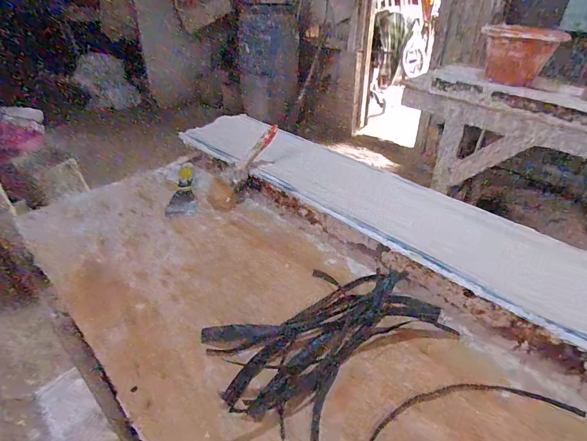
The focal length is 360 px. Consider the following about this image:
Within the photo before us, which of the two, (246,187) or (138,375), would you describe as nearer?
(138,375)

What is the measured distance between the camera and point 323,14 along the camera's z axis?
258.1cm

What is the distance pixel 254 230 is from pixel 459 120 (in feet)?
3.430

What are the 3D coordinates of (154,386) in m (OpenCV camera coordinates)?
(-0.160, 0.190, 0.413)

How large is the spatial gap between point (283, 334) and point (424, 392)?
0.593 feet

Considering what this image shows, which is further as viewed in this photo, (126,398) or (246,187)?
(246,187)

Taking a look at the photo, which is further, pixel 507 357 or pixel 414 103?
pixel 414 103

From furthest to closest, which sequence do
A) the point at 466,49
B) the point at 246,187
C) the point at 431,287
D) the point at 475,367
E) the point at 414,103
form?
the point at 466,49 > the point at 414,103 > the point at 246,187 > the point at 431,287 > the point at 475,367

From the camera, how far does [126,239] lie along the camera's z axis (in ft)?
1.999

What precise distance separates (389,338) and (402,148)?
8.101 ft

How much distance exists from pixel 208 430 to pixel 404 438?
0.205 m

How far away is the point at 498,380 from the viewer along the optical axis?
1.390 feet

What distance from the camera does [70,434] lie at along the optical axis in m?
0.364

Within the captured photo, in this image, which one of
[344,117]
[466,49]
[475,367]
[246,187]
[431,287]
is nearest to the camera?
[475,367]

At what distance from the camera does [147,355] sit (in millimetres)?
443

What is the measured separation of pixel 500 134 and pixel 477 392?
1100 mm

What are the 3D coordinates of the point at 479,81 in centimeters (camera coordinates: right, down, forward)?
(67.9, -50.8, 128.5)

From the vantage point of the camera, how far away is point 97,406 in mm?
396

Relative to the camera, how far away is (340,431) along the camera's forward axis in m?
0.377

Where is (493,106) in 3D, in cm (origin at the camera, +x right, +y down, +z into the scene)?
(70.3, -40.0, 123.4)

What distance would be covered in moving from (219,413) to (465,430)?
0.266 meters

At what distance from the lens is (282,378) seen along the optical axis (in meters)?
0.419

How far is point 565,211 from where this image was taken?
1229 mm
